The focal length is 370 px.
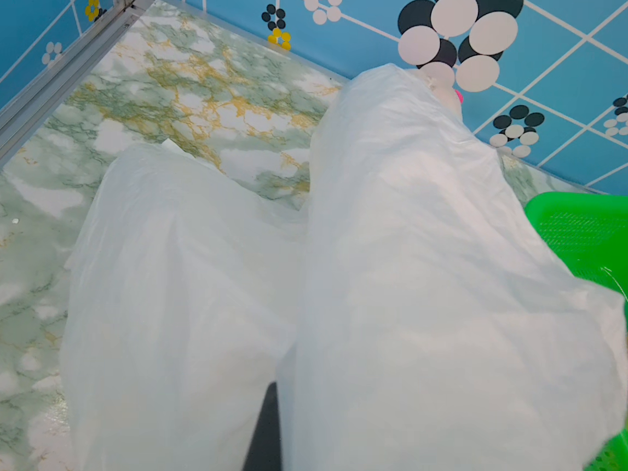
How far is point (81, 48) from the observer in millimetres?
447

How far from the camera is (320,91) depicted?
1.664 feet

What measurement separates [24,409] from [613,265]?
64.8cm

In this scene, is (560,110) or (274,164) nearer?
(274,164)

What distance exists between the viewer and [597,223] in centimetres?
46.3

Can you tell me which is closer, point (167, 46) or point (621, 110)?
point (167, 46)

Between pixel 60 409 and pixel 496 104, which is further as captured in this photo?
pixel 496 104

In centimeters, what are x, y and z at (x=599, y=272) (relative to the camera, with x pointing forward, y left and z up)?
(52.1, -36.7, -4.1)

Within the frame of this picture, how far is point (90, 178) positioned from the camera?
1.157 feet

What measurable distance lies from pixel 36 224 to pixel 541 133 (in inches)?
26.19

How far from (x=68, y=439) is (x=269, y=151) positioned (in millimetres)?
314

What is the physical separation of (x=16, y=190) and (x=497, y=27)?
1.887ft

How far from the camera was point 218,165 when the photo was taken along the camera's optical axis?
40.8 centimetres

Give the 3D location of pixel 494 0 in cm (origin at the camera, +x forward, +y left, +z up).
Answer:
(44.2, -21.9, 27.1)

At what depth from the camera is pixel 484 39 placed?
0.483 meters

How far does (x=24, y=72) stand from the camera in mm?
399

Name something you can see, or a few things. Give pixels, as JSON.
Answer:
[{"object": "plastic bag", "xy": [418, 283]}]

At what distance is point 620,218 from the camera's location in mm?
464
